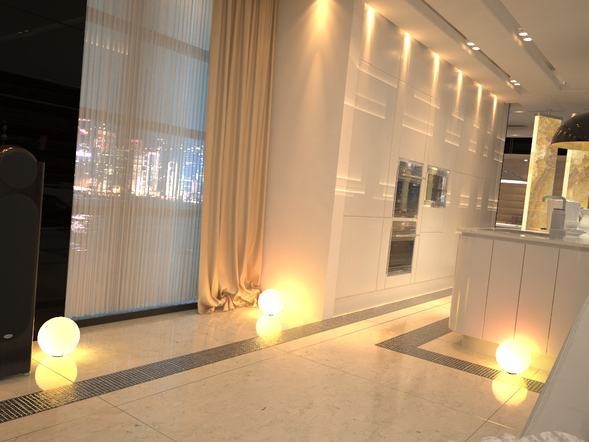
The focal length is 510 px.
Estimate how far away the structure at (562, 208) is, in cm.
392.5
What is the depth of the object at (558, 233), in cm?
361.9
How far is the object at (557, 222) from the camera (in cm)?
370.1
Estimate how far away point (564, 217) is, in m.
3.750
